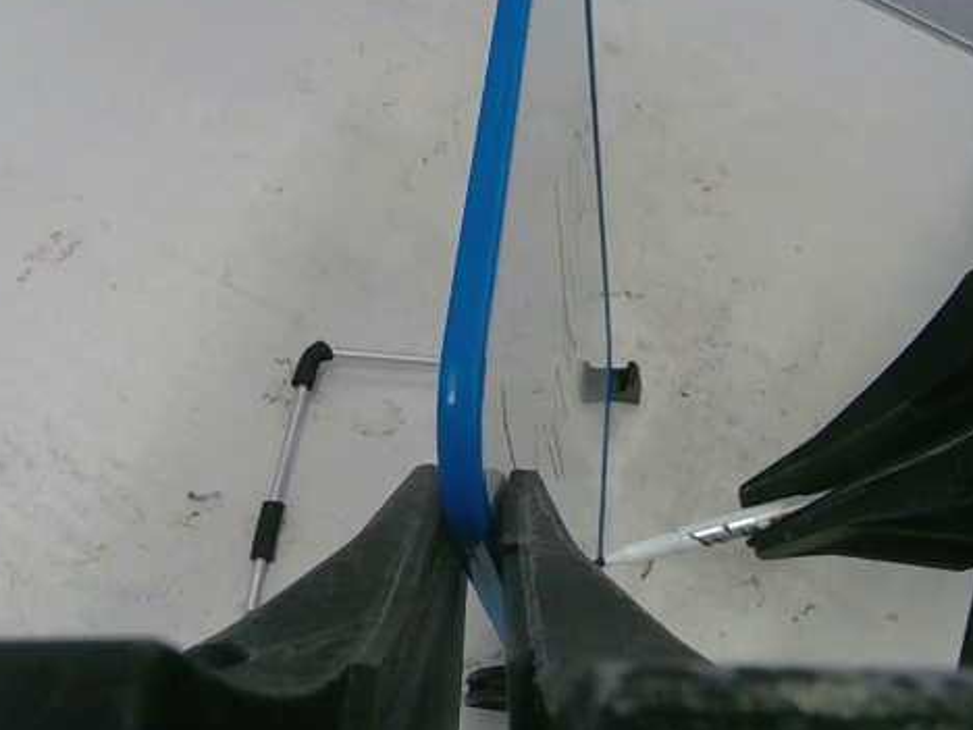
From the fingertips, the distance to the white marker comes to 202 millimetres.
